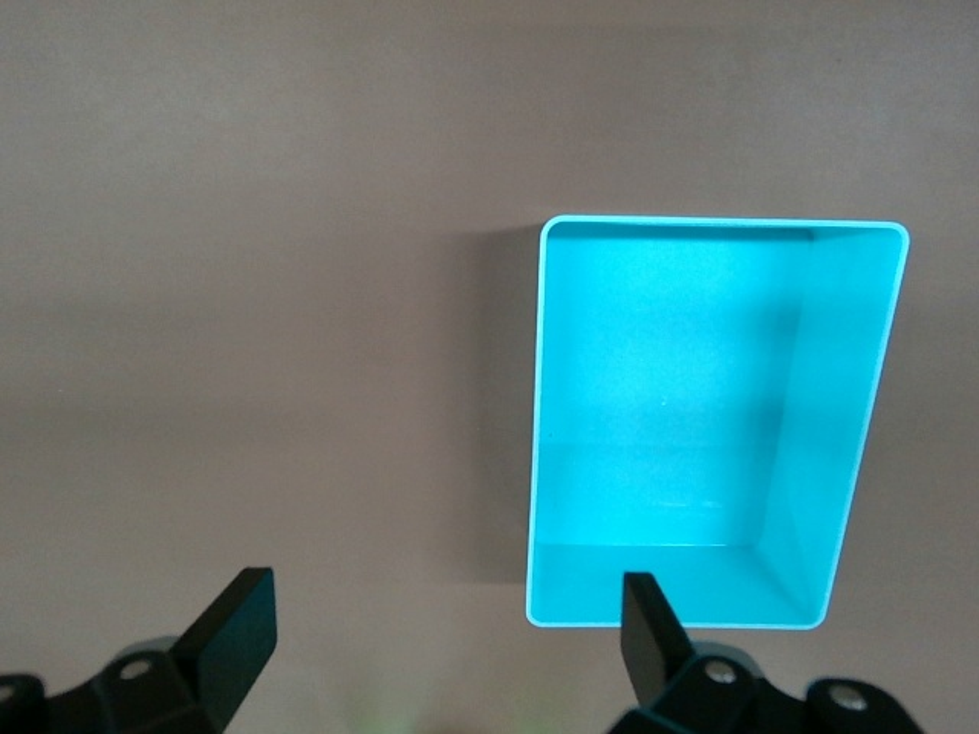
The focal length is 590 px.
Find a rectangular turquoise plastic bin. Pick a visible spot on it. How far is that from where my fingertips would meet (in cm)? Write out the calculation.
Where the fingertips would meet: pixel (454, 584), depth: about 16.4 cm
Rectangular turquoise plastic bin: pixel (712, 347), depth: about 50.2 cm
Forward = object depth - fingertip depth = 50.2 - 16.4 = 33.8 cm
Right of the fingertips: about 19.7 cm
Down from the fingertips: about -7.8 cm
Straight-line distance = sqrt(forward^2 + right^2 + down^2) = sqrt(33.8^2 + 19.7^2 + (-7.8)^2) = 39.9 cm
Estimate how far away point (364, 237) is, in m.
0.478
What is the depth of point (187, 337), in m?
0.502
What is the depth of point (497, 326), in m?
0.498
